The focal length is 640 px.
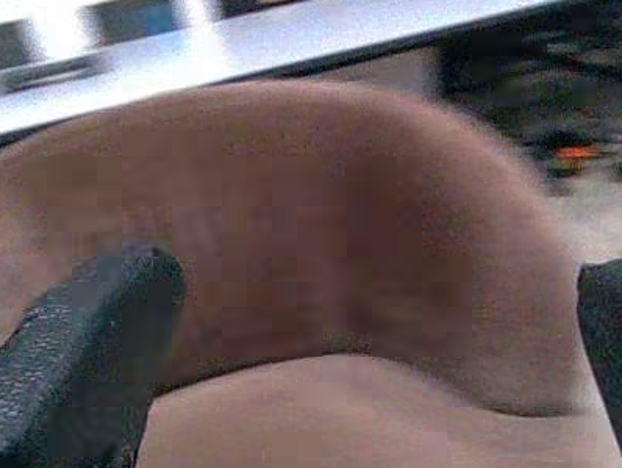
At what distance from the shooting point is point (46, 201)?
0.799m

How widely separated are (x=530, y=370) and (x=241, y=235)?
385 millimetres

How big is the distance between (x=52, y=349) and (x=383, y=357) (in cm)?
80.1

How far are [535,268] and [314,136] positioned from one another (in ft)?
1.072

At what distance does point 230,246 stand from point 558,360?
0.415 m

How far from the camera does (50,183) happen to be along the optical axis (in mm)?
808

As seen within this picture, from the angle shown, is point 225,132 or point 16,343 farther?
point 225,132

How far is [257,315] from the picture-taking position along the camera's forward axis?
840mm

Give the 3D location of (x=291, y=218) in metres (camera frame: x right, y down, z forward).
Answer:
(-0.025, -0.020, 0.823)

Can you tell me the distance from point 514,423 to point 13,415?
715 mm

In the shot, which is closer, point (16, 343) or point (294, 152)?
point (16, 343)

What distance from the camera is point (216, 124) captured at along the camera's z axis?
2.765 ft

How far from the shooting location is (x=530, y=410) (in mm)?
699

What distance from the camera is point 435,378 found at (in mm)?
790

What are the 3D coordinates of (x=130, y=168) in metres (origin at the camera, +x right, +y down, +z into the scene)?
(-0.232, -0.084, 0.825)

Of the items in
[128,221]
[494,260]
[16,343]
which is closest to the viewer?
[16,343]

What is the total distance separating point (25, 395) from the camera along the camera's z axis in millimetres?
63

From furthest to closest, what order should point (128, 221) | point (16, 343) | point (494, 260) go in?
point (128, 221) → point (494, 260) → point (16, 343)

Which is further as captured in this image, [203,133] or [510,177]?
[203,133]

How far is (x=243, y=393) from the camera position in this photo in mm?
821

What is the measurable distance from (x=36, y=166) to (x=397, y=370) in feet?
1.739

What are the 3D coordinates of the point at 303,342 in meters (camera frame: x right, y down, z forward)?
(-0.009, 0.146, 0.862)

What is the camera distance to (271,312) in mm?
842
